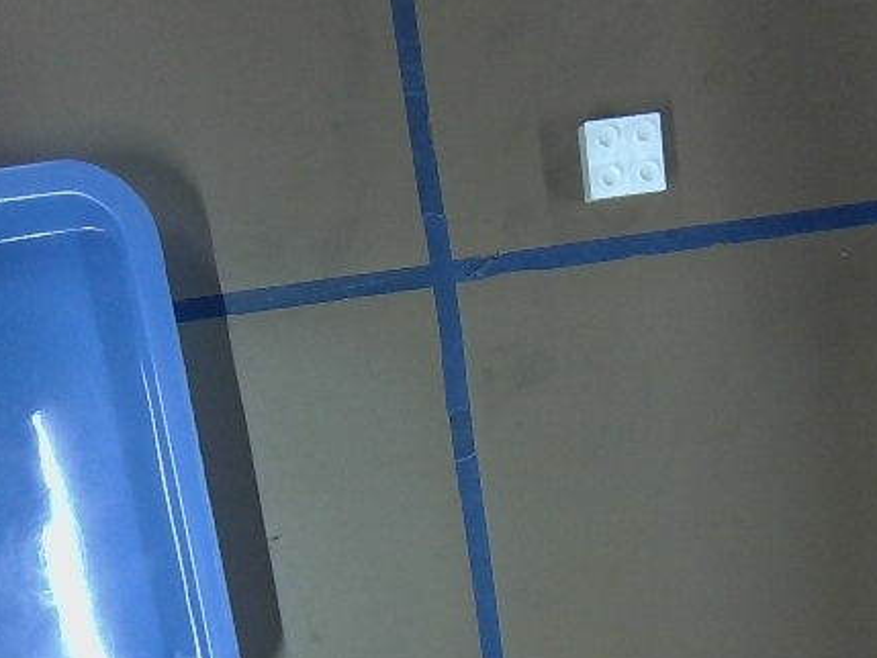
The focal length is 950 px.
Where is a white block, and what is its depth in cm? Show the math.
Position in the image: (620, 146)
Endpoints: (580, 162), (663, 151)
Apparent size = sqrt((663 - 580)^2 + (162 - 151)^2) = 84 px
Physical size: about 3.5 cm
Depth = focal length * physical size / apparent size = 950 * 3.5 / 84 = 39.6 cm
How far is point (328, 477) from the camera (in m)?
0.438
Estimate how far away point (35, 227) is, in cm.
41.0
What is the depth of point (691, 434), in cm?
43.7
